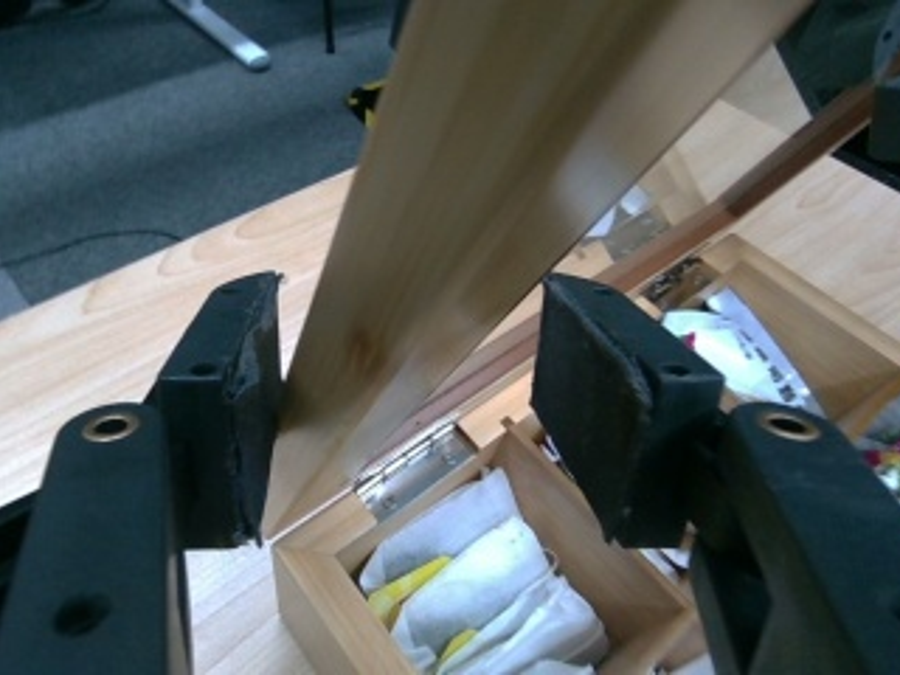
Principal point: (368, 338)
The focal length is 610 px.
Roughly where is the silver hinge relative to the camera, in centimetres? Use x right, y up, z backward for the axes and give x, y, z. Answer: (1.0, -4.0, -17.9)
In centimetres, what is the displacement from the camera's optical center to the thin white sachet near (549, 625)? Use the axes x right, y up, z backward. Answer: (5.3, -8.3, -17.6)
